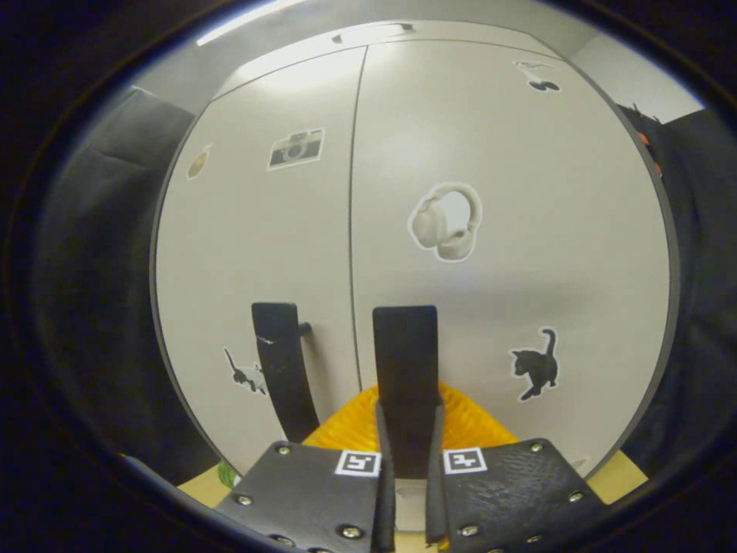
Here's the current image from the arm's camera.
Along the camera's viewing axis, the spot at pixel (521, 233) is 13 cm out.
The depth of the spot at pixel (348, 372) is 16 cm.
Between the spot at pixel (433, 138) and the spot at pixel (383, 355), the one more in the foreground is the spot at pixel (383, 355).
The Euclidean distance from the spot at pixel (433, 138) to the spot at pixel (455, 422) measures 20 cm.
The z-distance from the camera to the spot at pixel (334, 454) is 7 cm.
